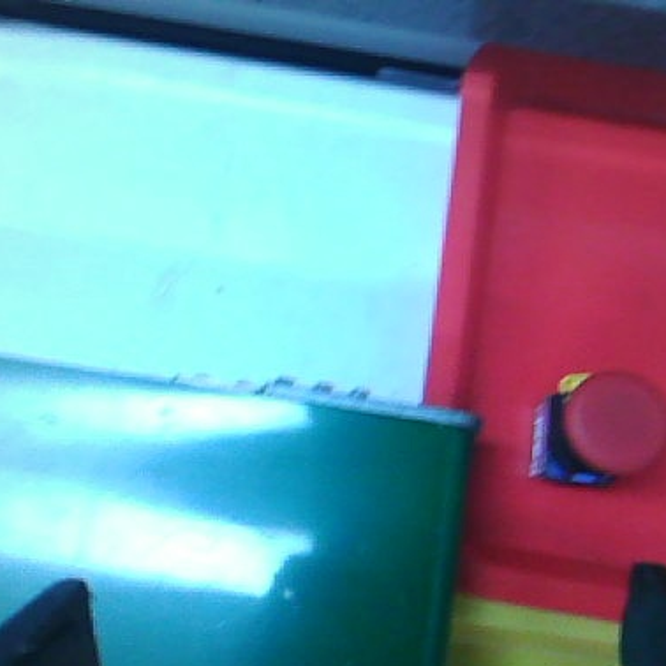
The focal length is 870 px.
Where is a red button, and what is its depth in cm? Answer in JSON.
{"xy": [617, 414], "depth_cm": 30.8}
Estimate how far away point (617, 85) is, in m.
0.39
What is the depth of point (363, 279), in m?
0.40
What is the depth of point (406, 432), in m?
0.31
